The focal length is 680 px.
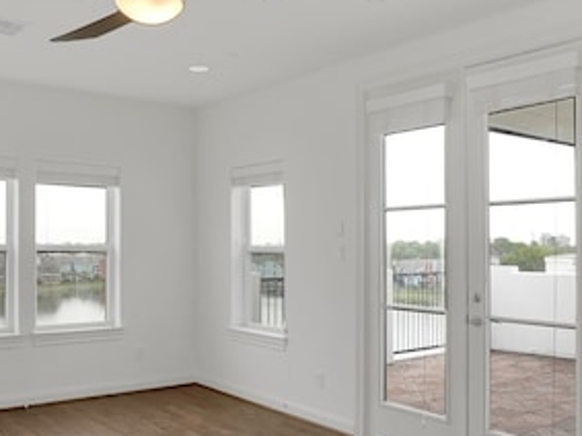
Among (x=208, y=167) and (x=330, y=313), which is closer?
(x=330, y=313)

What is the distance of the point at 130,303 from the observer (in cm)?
667

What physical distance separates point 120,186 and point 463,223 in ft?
11.9

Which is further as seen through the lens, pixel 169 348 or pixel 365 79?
pixel 169 348

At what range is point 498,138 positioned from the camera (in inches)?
169

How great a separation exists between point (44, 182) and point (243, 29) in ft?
8.98

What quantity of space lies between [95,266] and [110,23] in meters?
3.74

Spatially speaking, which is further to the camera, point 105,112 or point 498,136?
point 105,112

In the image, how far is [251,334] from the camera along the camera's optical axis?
6314 mm

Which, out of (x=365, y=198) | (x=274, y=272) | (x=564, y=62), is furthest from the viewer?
(x=274, y=272)

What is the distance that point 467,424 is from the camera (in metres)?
4.33

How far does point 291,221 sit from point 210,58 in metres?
1.53

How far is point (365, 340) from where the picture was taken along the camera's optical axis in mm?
5086

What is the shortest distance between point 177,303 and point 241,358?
1013 millimetres

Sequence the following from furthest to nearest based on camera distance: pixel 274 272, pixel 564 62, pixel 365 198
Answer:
pixel 274 272, pixel 365 198, pixel 564 62

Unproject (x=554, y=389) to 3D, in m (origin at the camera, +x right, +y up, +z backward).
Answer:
(1.52, -1.00, -3.96)

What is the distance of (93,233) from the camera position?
6582 millimetres

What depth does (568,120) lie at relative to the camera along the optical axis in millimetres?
3962

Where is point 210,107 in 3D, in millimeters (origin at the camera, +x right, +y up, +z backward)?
(-836, 1122, -7004)

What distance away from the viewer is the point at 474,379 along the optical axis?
4.32m

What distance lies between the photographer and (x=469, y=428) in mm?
4319

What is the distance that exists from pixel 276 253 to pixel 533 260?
271cm

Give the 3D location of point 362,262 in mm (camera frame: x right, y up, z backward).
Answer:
(536, -342, -5127)
